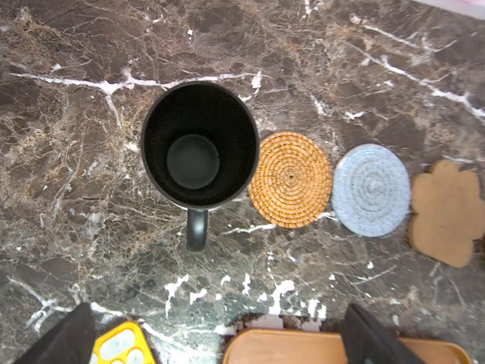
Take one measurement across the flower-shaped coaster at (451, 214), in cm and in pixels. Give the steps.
Real size ~ 12.2 cm
Edge pixels: (446, 263), (452, 162)
Size in the image = sqrt((452 - 446)**2 + (263 - 162)**2) = 101 px
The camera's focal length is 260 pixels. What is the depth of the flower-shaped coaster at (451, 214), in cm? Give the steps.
Distance from the camera = focal length * real size / size in the image = 260 * 12.2 / 101 = 31.4 cm
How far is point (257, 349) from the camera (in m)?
0.284
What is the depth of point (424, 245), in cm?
32.6
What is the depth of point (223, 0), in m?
0.325
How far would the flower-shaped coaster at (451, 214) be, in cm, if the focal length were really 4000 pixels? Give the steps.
Distance from the camera = focal length * real size / size in the image = 4000 * 12.2 / 101 = 483.2 cm
